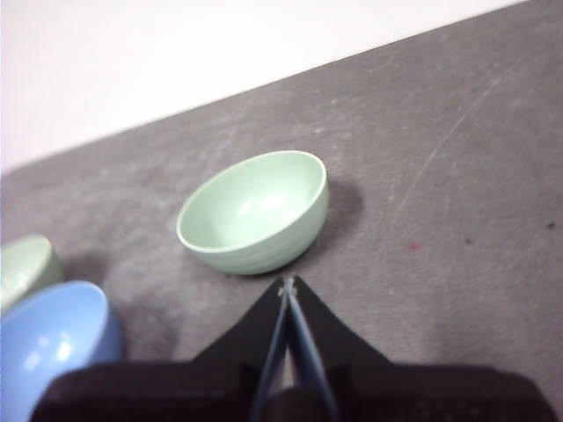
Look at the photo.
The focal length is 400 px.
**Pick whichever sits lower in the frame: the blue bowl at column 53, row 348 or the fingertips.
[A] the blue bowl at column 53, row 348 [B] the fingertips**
[A]

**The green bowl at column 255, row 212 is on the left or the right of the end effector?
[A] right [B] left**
[B]

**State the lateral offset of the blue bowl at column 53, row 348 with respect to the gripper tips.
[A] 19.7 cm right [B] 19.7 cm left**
[B]

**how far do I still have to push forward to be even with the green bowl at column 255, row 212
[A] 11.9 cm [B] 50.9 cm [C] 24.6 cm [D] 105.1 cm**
[C]

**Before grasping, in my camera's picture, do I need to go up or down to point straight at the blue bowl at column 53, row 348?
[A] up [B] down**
[B]

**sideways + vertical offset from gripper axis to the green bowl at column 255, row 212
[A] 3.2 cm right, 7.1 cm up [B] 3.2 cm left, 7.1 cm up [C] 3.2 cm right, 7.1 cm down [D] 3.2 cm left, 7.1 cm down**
[D]

